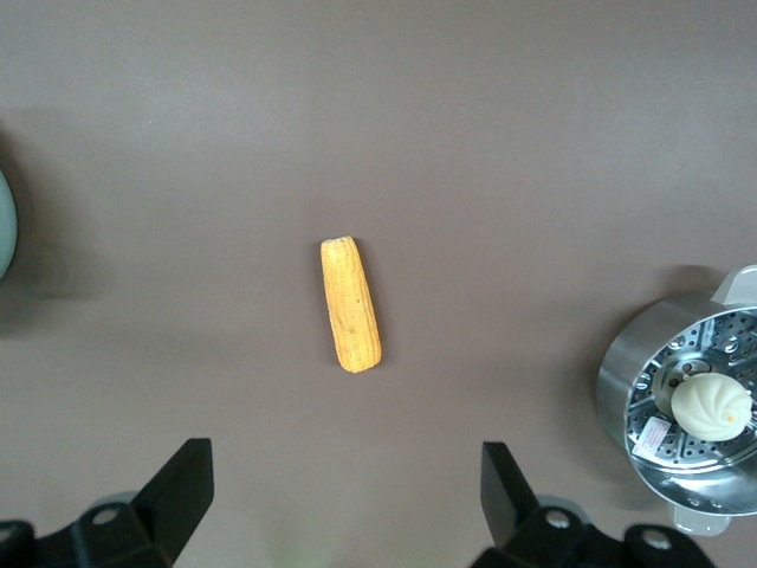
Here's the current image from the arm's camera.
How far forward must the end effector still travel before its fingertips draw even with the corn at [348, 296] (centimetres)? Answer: 33.8
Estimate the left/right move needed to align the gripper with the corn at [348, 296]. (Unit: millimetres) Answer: 22 to the left
